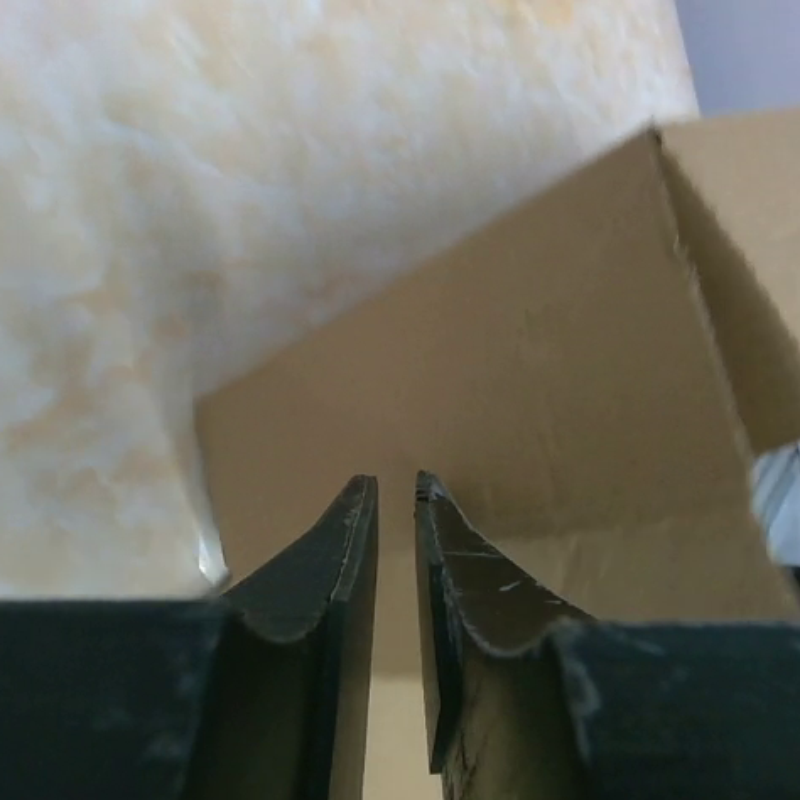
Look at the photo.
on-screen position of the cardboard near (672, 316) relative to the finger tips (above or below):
Above.
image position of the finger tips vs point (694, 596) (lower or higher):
Higher.
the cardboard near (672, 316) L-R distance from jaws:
46 millimetres to the right.
